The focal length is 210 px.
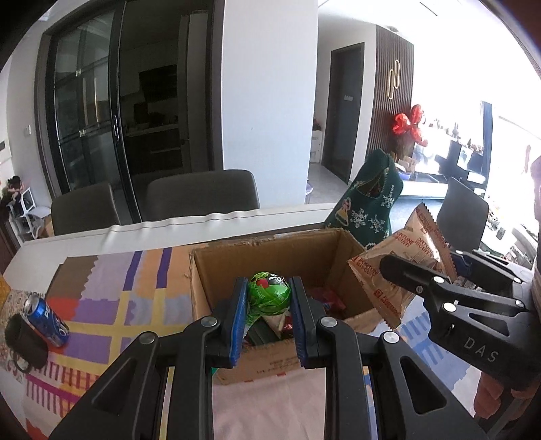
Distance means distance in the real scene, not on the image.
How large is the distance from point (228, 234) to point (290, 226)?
17.5cm

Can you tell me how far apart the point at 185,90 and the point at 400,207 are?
263.5 centimetres

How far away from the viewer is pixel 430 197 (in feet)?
7.724

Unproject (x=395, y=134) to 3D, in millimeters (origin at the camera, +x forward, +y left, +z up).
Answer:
(2044, -1601, 1201)

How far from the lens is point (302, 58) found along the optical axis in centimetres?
96.2

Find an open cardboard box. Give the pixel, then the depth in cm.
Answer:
(216, 271), 28.9 cm

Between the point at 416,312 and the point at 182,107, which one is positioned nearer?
the point at 416,312

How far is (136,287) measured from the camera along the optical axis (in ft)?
1.229

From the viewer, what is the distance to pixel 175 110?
8.603 ft

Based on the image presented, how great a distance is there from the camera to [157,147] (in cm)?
271.4

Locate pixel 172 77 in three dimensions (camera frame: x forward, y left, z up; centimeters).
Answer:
(227.9, 144.4, 231.8)

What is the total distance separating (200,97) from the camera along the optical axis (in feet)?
3.747

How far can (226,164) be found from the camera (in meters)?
1.287

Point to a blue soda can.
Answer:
[46, 320]

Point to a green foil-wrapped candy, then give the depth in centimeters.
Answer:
[269, 293], 10.8 centimeters

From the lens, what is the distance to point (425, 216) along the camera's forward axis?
0.128m

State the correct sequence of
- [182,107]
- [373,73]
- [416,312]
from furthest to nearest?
[373,73] > [182,107] > [416,312]

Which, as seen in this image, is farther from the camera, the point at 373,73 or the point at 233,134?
the point at 373,73

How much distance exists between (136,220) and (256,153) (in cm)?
107.3

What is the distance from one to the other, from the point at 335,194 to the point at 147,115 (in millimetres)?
3114

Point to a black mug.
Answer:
[25,342]
